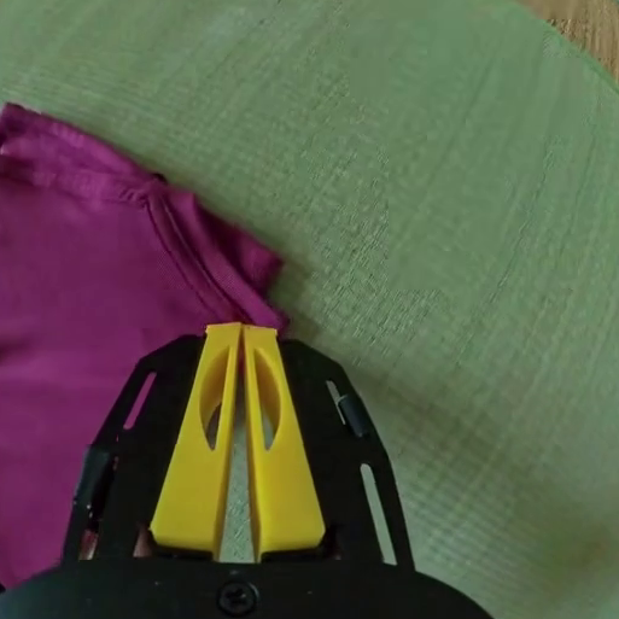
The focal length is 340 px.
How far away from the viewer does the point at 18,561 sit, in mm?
206 mm
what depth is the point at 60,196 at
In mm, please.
240 mm
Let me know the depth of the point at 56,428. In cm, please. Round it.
23 cm
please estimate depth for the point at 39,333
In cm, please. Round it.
24 cm
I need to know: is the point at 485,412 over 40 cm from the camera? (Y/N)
N
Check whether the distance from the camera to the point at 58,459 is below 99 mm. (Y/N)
N
